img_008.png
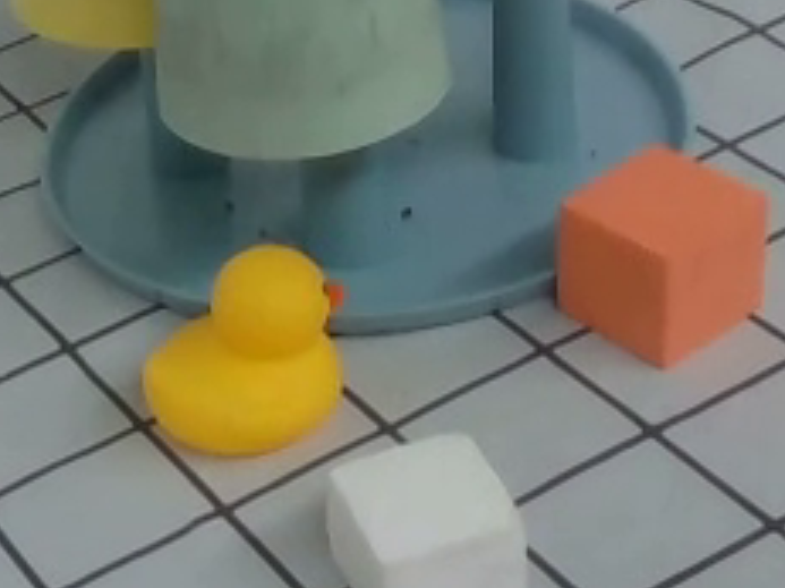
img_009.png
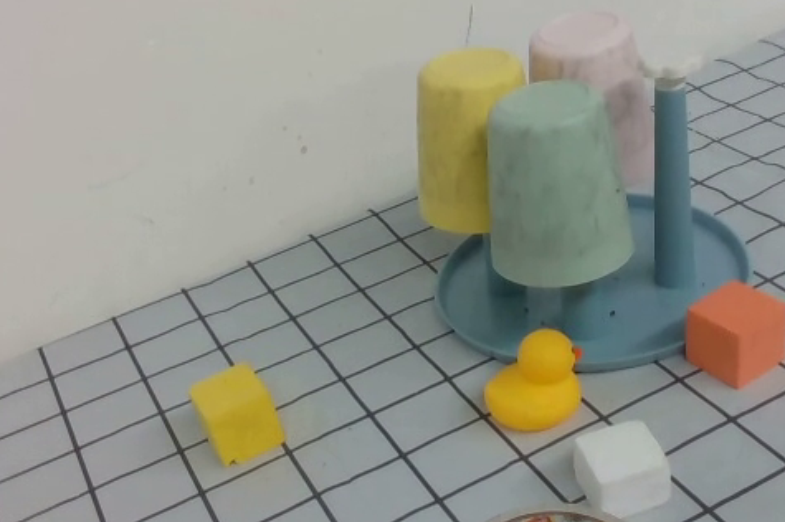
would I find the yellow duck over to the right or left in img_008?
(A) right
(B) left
(B)
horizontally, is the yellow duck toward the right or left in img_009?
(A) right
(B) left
(A)
